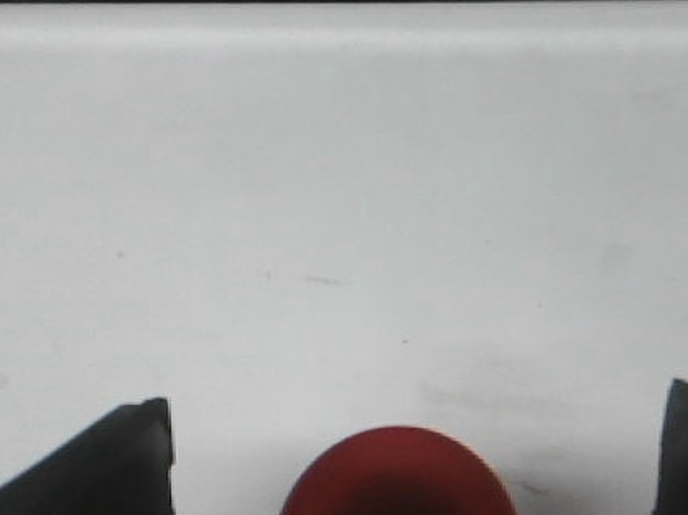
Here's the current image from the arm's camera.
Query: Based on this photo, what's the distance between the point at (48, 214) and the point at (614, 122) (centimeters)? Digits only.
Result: 16.6
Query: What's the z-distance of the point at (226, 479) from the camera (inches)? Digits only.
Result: 8.0
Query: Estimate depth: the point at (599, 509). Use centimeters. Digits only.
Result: 19.5
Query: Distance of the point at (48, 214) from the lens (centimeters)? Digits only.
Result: 23.4
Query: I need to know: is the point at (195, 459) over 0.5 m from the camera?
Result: No
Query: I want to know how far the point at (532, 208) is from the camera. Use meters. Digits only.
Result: 0.229
